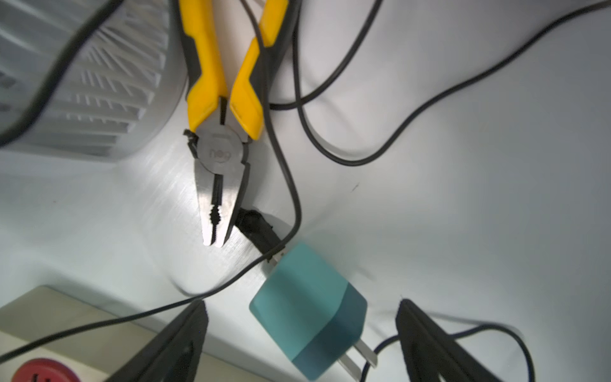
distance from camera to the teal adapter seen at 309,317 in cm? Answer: 9.7
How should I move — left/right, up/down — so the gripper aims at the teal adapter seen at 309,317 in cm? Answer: right: 0.4, down: 0.4
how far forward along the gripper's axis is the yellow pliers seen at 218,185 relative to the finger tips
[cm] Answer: 2.9
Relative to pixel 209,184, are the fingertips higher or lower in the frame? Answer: lower
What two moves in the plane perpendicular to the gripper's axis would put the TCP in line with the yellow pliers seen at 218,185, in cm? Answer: left: 4.0, up: 4.4
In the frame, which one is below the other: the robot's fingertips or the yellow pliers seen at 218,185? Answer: the robot's fingertips
